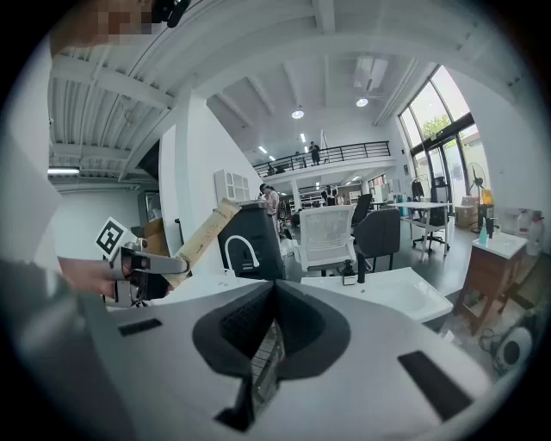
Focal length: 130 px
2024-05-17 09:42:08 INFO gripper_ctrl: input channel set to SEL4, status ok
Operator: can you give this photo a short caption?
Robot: gripper's view of a bright, open workshop
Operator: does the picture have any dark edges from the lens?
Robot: yes, the corners are black and rounded off, like a fisheye lens.
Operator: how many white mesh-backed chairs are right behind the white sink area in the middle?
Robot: there's one white mesh-backed chair there.
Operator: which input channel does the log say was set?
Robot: SEL4
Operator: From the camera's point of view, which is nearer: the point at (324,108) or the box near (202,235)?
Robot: The box near (202,235).
